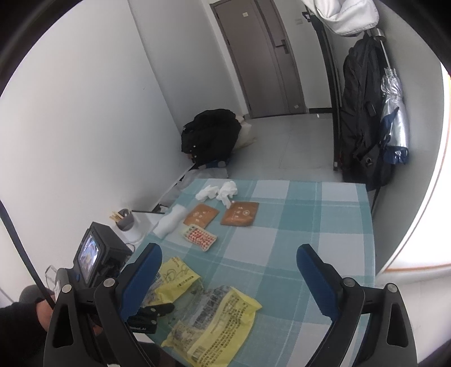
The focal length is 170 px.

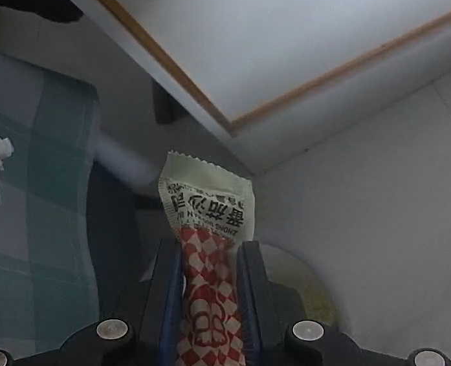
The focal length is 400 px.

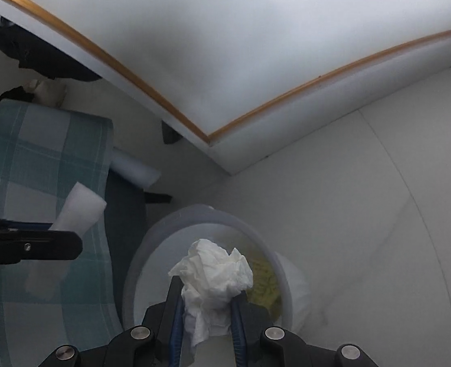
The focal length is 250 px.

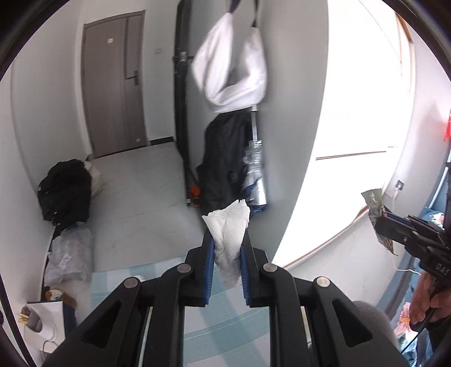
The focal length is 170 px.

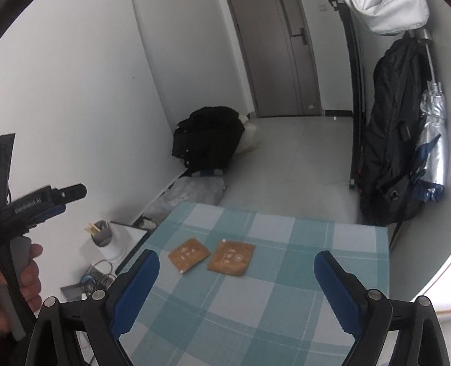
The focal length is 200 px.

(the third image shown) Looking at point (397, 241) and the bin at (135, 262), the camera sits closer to the bin at (135, 262).
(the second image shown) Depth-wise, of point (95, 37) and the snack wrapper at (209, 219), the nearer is the snack wrapper at (209, 219).
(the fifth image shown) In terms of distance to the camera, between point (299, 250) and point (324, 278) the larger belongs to point (299, 250).
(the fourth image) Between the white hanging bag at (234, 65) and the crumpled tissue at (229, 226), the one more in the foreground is the crumpled tissue.
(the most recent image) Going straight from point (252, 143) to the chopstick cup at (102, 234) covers 125.8 centimeters.
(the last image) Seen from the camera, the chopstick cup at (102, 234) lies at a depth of 75.9 centimeters.
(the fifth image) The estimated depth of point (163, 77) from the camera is 122.2 centimeters.
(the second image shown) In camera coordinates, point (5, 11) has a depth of 144.9 centimeters.
